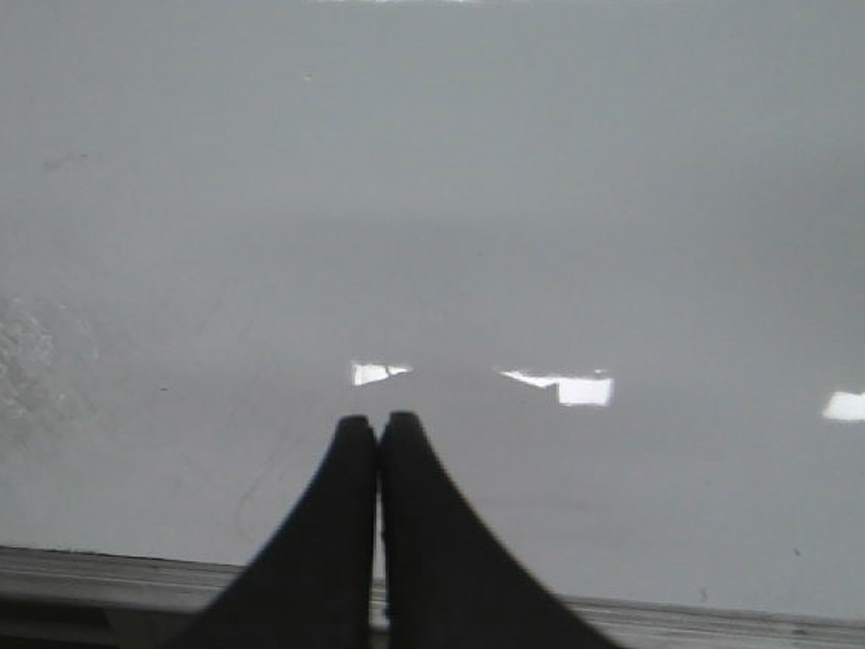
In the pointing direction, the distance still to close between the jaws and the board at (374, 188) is 8in.
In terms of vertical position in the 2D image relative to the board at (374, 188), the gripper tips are further down.
